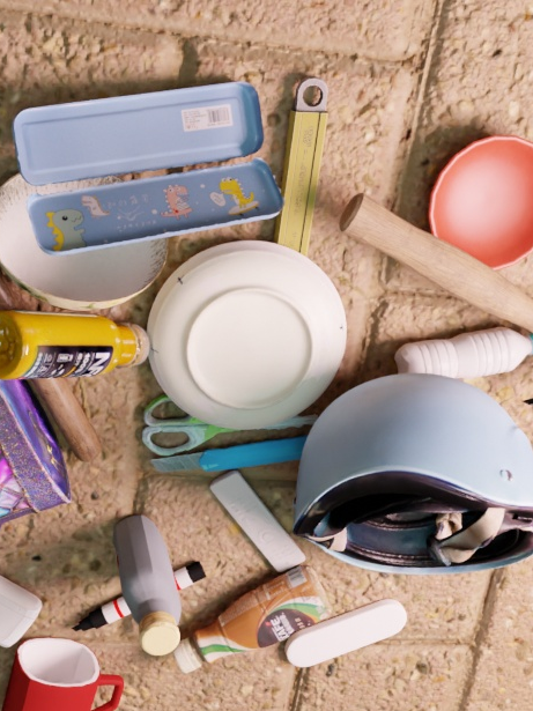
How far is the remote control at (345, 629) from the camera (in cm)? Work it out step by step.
Edge pixels: (284, 656), (405, 609)
Actual span across the view ~ 13.9 cm
Span in the image = sqrt((405 - 284)**2 + (656 - 609)**2) = 130 px
Focal length ~ 1060 px
Distance = focal length * actual span / span in the image = 1060 * 13.9 / 130 = 113.3 cm
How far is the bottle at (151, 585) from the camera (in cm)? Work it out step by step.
Edge pixels: (130, 516), (167, 655)
Actual span across the view ~ 13.3 cm
Span in the image = sqrt((167 - 130)**2 + (655 - 516)**2) = 144 px
Distance = focal length * actual span / span in the image = 1060 * 13.3 / 144 = 97.9 cm
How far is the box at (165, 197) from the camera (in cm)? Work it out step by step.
Edge pixels: (20, 174), (263, 129)
Actual span across the view ~ 20.0 cm
Span in the image = sqrt((263 - 20)**2 + (174 - 129)**2) = 247 px
Distance = focal length * actual span / span in the image = 1060 * 20.0 / 247 = 85.8 cm
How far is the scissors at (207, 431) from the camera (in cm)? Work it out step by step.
Edge pixels: (149, 402), (310, 425)
Actual span across the view ~ 15.5 cm
Span in the image = sqrt((310 - 149)**2 + (425 - 402)**2) = 163 px
Distance = focal length * actual span / span in the image = 1060 * 15.5 / 163 = 100.8 cm
